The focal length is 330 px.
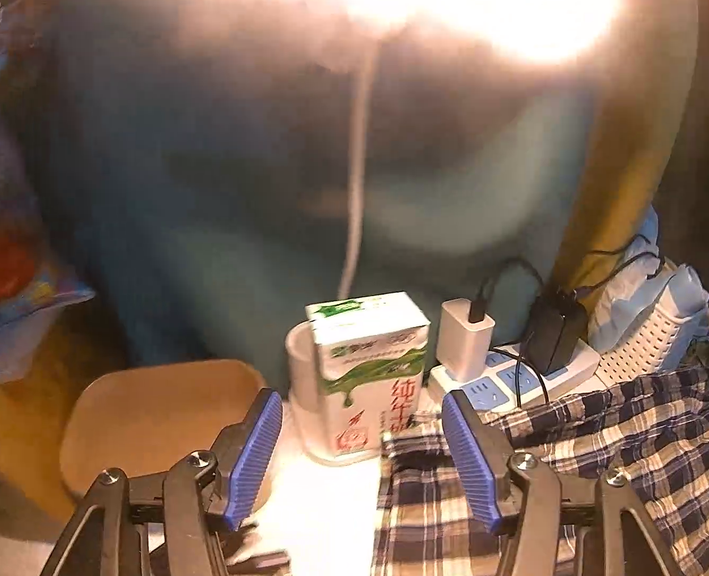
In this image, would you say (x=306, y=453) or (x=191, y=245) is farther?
(x=306, y=453)

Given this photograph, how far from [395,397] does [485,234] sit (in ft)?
0.395

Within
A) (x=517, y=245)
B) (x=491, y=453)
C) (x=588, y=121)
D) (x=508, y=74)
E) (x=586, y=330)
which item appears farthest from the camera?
(x=586, y=330)

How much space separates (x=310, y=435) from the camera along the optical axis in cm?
23.0

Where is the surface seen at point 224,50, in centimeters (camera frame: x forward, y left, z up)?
(11.5, 6.1, 11.5)

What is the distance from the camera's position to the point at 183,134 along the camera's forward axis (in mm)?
144

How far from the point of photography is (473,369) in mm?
252

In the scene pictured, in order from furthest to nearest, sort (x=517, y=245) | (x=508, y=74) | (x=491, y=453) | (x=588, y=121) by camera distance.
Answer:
1. (x=517, y=245)
2. (x=588, y=121)
3. (x=508, y=74)
4. (x=491, y=453)

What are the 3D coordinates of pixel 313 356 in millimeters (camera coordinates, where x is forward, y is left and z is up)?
(185, 24, -40)

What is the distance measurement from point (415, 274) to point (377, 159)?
0.300ft

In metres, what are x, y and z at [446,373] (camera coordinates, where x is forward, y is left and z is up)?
(0.269, -0.081, -0.074)

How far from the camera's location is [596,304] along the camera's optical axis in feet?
0.876

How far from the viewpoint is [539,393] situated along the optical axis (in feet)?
0.784

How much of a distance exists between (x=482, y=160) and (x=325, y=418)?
7.24 inches

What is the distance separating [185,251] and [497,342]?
0.260 meters

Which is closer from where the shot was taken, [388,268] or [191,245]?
[191,245]

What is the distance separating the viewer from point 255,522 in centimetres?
17.2

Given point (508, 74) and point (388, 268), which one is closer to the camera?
point (508, 74)

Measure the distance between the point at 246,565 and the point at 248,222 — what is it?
0.215m

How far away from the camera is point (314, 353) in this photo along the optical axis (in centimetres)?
18.2

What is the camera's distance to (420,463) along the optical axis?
189 mm

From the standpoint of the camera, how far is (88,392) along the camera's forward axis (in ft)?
0.618

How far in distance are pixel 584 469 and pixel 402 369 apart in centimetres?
17.2
